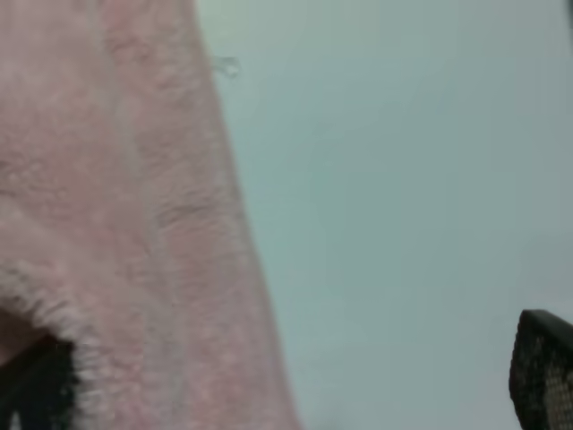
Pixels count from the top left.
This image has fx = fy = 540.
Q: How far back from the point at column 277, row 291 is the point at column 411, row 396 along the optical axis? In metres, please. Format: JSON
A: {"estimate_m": 0.030}
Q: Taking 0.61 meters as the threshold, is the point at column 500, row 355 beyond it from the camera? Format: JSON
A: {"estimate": false}
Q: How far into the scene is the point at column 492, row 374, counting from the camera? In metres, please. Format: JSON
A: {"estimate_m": 0.253}
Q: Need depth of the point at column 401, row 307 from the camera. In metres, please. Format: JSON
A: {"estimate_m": 0.230}
